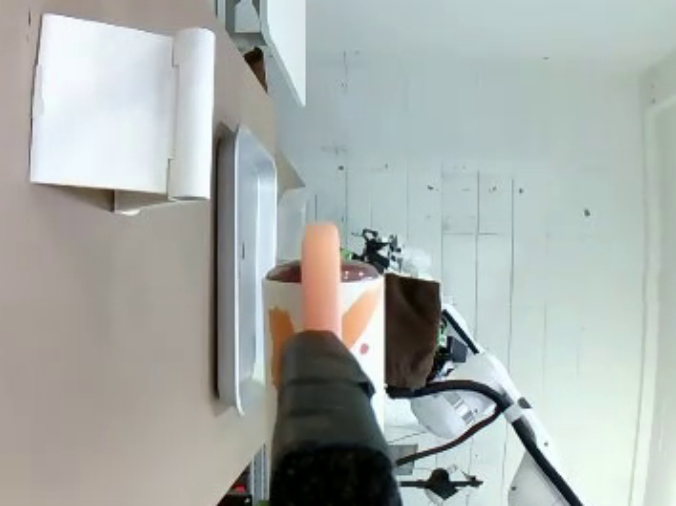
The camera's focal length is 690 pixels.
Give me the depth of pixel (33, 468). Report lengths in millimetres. 359 mm.
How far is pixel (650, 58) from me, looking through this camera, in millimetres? 3948 mm.
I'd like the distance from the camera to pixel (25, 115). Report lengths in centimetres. 35.7 cm.
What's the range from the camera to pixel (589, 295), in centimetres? 420.2 cm.
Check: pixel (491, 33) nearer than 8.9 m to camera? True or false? True.
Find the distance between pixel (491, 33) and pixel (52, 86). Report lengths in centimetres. 402.0 cm.
